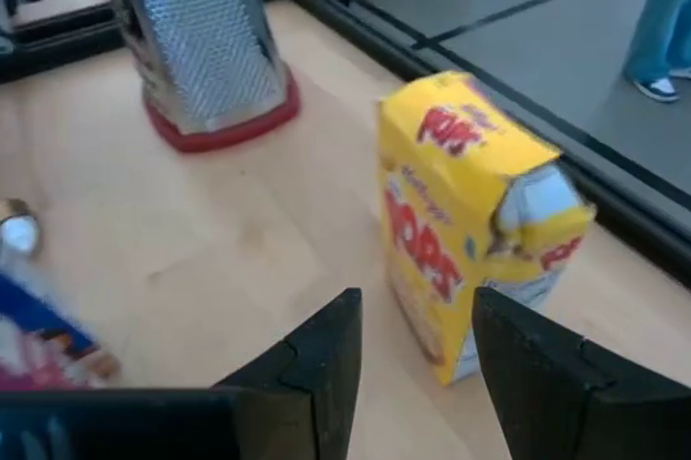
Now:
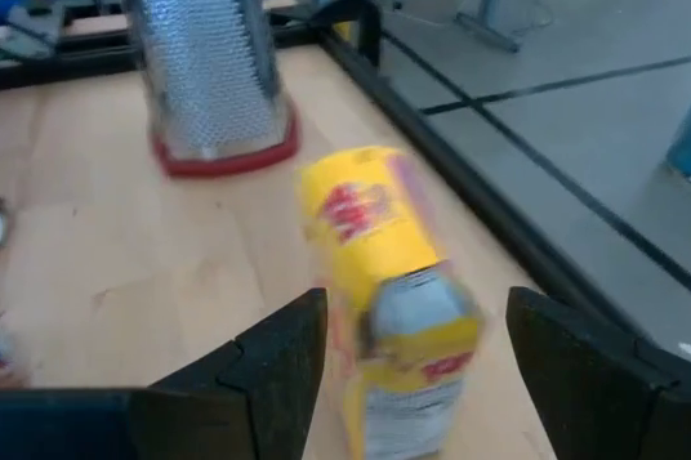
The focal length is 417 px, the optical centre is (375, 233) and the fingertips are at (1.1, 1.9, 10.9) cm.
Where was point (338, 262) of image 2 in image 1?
[457, 174]
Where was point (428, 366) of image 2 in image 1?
[548, 253]
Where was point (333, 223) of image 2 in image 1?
[437, 141]
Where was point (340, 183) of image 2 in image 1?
[432, 106]
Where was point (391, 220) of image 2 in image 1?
[496, 130]
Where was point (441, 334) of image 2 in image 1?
[562, 220]
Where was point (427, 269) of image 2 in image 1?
[545, 165]
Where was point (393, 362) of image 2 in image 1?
[516, 253]
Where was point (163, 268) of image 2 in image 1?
[207, 241]
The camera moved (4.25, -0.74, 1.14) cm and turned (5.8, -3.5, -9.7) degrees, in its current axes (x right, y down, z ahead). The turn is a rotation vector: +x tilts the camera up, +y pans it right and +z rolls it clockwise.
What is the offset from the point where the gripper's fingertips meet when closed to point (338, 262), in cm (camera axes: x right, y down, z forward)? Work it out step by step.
Match in image 1: (457, 174)
Lens distortion: small
Without the rotation = (457, 174) rotated by (-5.8, 3.5, 9.7) degrees = (488, 233)
Disparity in x = 488 - 338 = 150 px
Pixels from centre = 488 - 375 = 113 px
Depth = (focal length * move right - pixels from centre * move ahead) / disparity = (417 * 4.25 - 113 * 1.14) / 150 = (1772.25 - 128.82) / 150 = 1643.43 / 150 = 11.0 cm
Right of the camera = (x - centre x) * depth / focal length = (338 - 375) * 11.0 / 417 = -1.0 cm
Down from the camera = (y - centre y) * depth / focal length = (262 - 233) * 11.0 / 417 = 0.8 cm
Offset = (right, down, depth) - fingertips = (-1.0, 0.8, 11.0) - (1.1, 1.9, 10.9) = (-2.1, -1.1, 0.1) cm
Between the fingers? maybe
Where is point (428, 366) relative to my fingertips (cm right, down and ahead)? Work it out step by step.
Match in image 1: (548, 253)
Lens distortion: small
Without the rotation = (548, 253) rotated by (-5.8, 3.5, 9.7) degrees = (571, 329)
Disparity in x = 571 - 428 = 143 px
Pixels from centre = 571 - 375 = 196 px
Depth = (focal length * move right - pixels from centre * move ahead) / disparity = (417 * 4.25 - 196 * 1.14) / 143 = (1772.25 - 223.44) / 143 = 1548.81 / 143 = 10.8 cm
Right of the camera = (x - centre x) * depth / focal length = (428 - 375) * 10.8 / 417 = 1.4 cm
Down from the camera = (y - centre y) * depth / focal length = (366 - 233) * 10.8 / 417 = 3.4 cm
Offset = (right, down, depth) - fingertips = (1.4, 3.4, 10.8) - (1.1, 1.9, 10.9) = (0.3, 1.5, -0.1) cm
Between the fingers? maybe
